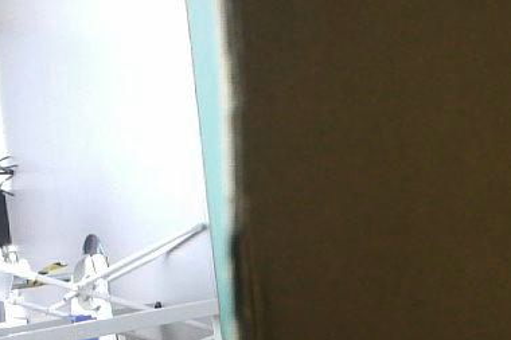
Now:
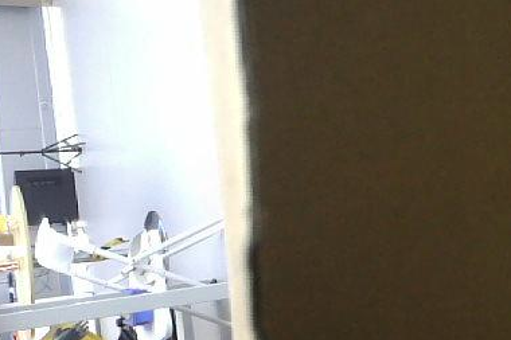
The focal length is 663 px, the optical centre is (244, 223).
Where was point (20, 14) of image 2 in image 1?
out of view
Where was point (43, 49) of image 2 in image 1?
out of view
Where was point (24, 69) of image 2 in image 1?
out of view
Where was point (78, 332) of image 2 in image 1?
out of view
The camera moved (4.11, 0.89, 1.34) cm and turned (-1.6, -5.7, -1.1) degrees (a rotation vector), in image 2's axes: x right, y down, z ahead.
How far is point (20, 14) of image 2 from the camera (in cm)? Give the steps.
Same point in image 1: out of view, so can't triangulate
Depth ≈ 520.3 cm
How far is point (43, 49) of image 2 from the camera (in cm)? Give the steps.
Same point in image 1: out of view, so can't triangulate
Depth ≈ 522.7 cm
